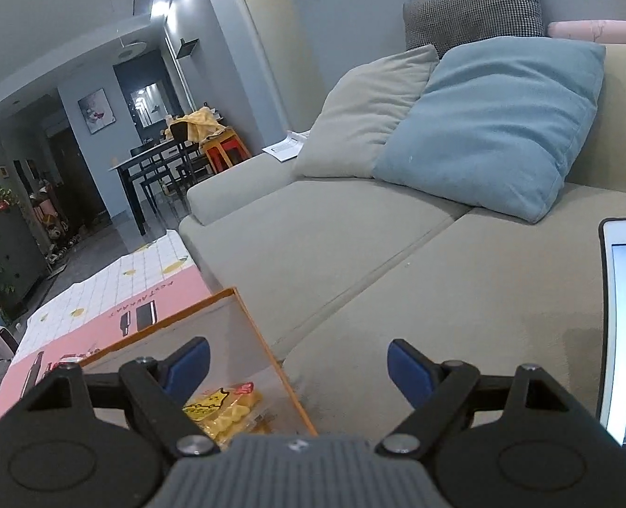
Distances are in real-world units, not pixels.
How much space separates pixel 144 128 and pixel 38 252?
7.715 feet

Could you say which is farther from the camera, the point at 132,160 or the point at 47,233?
the point at 47,233

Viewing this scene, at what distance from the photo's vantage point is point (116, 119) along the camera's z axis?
13.526 ft

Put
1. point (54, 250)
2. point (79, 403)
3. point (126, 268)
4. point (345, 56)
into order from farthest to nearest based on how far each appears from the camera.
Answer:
point (54, 250) > point (345, 56) > point (126, 268) > point (79, 403)

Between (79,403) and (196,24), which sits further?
(196,24)

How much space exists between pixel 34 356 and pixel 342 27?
159.0 centimetres

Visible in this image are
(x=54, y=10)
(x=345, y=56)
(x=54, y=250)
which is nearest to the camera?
(x=345, y=56)

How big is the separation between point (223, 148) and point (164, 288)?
2.270m

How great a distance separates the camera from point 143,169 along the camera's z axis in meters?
3.300

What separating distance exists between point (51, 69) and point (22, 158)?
162.1 centimetres

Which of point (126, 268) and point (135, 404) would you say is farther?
point (126, 268)

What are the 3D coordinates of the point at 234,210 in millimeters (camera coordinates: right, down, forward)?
(-250, -141, 1096)

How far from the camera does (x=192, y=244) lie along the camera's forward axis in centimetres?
89.1

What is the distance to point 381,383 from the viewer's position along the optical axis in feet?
1.015

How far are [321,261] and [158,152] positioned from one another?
3.034 m

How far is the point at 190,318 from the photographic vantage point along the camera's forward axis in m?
0.324

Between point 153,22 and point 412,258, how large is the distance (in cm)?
460.0

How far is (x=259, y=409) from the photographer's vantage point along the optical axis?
27.7 cm

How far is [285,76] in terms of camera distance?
8.122 feet

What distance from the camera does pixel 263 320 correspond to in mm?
474

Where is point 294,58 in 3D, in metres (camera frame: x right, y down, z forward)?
(-0.129, -1.544, 2.459)

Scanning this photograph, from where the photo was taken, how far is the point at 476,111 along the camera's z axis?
20.71 inches

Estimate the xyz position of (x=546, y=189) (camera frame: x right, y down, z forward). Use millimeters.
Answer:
(336, -94, 415)
